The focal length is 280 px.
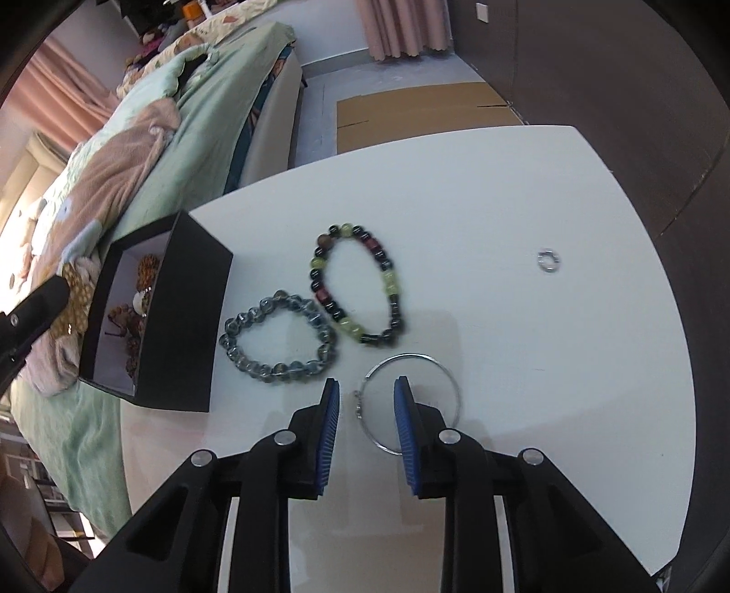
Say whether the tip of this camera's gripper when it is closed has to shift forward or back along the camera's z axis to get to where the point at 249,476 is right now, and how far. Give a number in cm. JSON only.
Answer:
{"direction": "back", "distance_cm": 6.9}

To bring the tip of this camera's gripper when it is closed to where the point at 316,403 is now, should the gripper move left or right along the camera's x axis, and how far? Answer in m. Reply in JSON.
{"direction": "left", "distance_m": 0.027}

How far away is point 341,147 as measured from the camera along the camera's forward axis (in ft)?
2.82

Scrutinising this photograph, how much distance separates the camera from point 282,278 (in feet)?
0.57

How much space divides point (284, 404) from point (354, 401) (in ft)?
0.13

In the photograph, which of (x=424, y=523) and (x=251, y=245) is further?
(x=251, y=245)

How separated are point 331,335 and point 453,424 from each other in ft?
0.26

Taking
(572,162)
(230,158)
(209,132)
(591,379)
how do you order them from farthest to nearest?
(230,158) → (209,132) → (572,162) → (591,379)

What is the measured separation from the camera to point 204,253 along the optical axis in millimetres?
159

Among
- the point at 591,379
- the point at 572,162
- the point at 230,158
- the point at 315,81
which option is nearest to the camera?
the point at 591,379

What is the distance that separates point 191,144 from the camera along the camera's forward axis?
33.5 cm

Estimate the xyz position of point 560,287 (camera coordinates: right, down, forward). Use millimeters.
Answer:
(109, -14, 128)

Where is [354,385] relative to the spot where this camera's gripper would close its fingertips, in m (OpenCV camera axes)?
(-0.007, 0.001, 0.012)

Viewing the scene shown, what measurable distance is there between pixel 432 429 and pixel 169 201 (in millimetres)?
399

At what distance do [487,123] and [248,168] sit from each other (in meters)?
0.81

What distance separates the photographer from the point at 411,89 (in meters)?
0.91

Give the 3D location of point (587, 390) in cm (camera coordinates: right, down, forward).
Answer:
(11.6, 4.1, 10.8)

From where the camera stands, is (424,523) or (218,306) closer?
(424,523)

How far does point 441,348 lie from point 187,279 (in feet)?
0.49

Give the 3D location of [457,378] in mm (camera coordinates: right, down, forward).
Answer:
(46, 32, 130)

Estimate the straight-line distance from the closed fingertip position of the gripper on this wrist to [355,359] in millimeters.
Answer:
21

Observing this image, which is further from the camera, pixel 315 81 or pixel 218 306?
pixel 315 81

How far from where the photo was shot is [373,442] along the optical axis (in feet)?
0.43

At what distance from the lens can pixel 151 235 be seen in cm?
15.3

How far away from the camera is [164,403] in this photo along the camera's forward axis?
121 mm

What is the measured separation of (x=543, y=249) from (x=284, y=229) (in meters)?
0.17

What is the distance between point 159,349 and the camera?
0.12m
